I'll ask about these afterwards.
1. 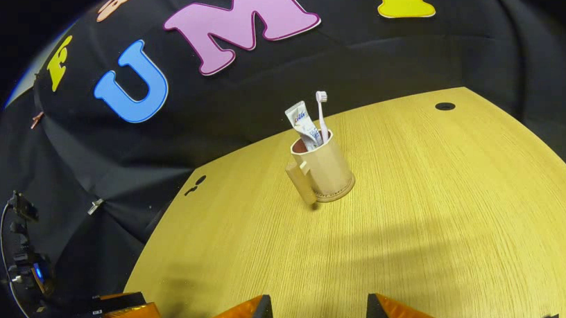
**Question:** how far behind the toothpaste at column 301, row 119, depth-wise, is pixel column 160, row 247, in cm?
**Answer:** 20.0 centimeters

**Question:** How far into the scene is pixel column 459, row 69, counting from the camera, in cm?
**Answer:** 46.1 centimeters

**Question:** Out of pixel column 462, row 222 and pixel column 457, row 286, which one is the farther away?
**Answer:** Pixel column 462, row 222

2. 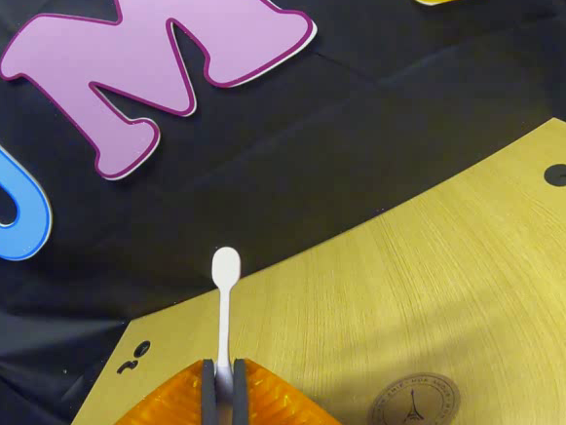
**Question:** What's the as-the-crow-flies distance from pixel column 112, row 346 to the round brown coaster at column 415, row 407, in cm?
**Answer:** 75.9 centimeters

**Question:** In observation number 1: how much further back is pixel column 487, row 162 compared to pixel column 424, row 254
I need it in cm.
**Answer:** 5.0 centimeters

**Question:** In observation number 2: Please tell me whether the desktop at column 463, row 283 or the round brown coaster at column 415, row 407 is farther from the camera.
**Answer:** The desktop

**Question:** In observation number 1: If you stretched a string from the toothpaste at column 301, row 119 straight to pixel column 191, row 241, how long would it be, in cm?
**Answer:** 42.5 centimeters

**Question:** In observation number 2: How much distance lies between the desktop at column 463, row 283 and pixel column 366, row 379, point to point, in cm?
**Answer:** 16.2 centimeters

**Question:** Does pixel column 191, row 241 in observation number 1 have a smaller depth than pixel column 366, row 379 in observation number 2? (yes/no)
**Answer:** No

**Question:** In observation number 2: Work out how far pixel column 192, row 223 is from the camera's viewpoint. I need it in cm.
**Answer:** 47.6 centimeters

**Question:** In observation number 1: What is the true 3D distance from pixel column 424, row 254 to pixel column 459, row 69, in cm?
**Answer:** 63.3 centimeters

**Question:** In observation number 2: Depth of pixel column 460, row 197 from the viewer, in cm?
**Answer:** 43.0 centimeters

